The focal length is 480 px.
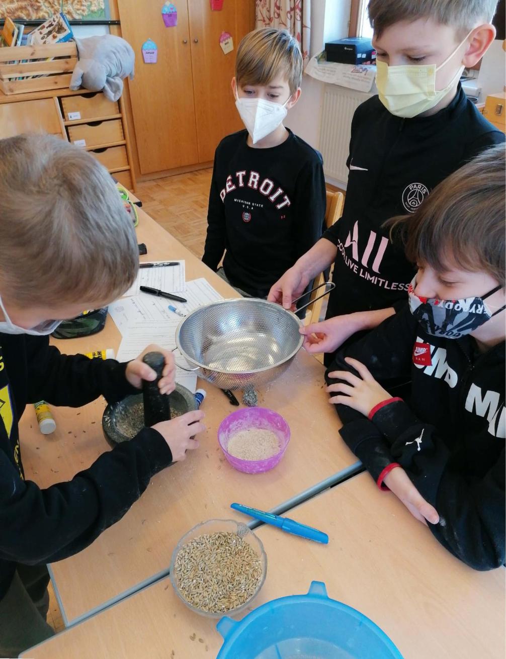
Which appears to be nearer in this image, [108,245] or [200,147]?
[108,245]

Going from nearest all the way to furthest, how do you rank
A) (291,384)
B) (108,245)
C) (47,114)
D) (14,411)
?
(108,245)
(14,411)
(291,384)
(47,114)

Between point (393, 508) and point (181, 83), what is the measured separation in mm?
3932

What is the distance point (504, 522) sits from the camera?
661mm

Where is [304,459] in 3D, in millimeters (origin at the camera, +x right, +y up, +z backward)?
(88, -225, -822)

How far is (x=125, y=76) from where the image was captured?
336 centimetres

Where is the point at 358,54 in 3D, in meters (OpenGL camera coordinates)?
(0.68, 1.77, -3.07)

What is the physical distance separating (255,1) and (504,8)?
218 centimetres

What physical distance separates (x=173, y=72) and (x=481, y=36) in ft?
11.2

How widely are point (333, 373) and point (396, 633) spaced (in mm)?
453

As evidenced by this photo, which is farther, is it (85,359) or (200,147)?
(200,147)

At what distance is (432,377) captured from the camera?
0.88 metres

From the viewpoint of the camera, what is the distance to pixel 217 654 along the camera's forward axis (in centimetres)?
54

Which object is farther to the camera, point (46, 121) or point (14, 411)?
point (46, 121)

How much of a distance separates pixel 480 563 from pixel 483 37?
2.95 ft

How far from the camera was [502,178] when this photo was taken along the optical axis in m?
0.70

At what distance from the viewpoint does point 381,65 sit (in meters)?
1.00

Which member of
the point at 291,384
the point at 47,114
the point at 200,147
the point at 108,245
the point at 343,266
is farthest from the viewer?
the point at 200,147

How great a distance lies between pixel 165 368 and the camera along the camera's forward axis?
804mm

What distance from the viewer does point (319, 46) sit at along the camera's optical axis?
3.35 meters

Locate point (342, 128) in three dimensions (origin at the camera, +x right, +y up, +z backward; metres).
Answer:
(0.64, 1.44, -3.43)

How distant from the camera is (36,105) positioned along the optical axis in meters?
3.11

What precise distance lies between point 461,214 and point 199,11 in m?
3.79
